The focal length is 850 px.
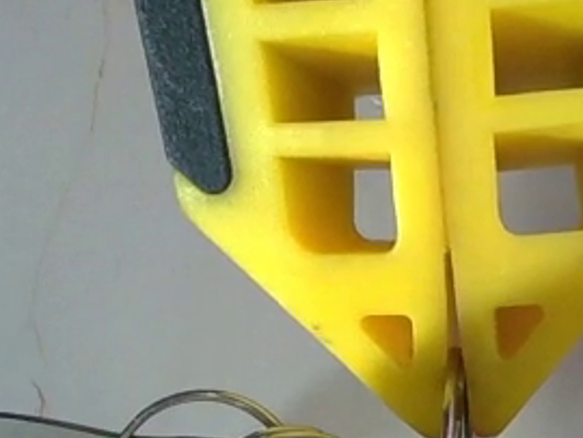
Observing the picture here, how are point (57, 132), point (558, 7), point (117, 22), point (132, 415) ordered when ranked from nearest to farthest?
point (558, 7), point (132, 415), point (57, 132), point (117, 22)

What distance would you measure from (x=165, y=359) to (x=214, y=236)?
0.703ft

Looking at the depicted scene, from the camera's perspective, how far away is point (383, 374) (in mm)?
87

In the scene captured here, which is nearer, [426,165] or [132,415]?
[426,165]

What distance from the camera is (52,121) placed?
1.045 feet

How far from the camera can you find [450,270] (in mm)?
83

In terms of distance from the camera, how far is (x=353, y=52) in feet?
0.265

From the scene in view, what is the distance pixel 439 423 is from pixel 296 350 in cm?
22.2

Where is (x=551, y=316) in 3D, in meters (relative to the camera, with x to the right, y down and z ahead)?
(0.026, 0.010, 0.082)

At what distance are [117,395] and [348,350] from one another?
0.210 meters

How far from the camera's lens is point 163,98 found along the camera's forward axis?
0.271ft

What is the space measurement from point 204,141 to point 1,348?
0.218 metres

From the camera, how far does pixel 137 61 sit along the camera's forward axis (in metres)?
0.340

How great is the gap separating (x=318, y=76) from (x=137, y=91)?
0.255 meters

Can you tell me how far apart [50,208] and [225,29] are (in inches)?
9.36

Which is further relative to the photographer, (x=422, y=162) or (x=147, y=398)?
(x=147, y=398)

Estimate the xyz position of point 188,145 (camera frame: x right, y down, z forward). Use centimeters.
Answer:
(-0.9, -0.7, 8.3)

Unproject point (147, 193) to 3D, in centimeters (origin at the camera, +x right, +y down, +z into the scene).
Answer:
(-5.0, -1.0, 31.7)

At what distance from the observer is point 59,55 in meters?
0.331

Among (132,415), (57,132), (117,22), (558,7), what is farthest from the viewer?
(117,22)

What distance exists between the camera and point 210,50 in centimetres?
8.0

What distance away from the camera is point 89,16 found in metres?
0.343

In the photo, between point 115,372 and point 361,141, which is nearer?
point 361,141
